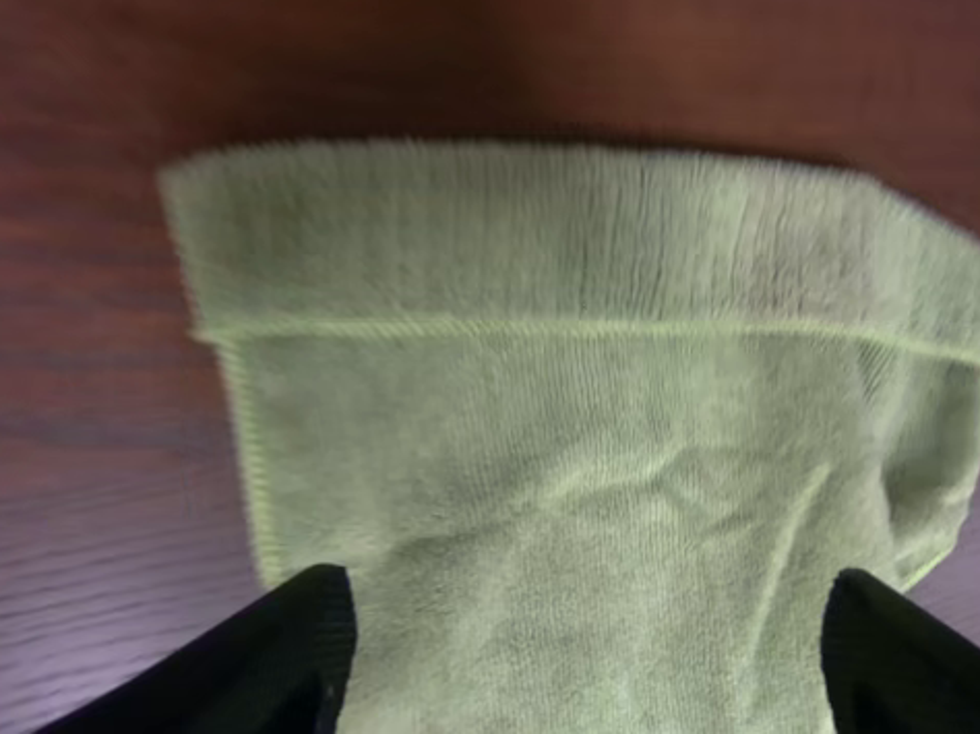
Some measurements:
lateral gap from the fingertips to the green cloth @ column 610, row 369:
Right: 0.9 cm
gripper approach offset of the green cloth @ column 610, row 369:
10.5 cm
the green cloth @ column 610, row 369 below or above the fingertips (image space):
Above
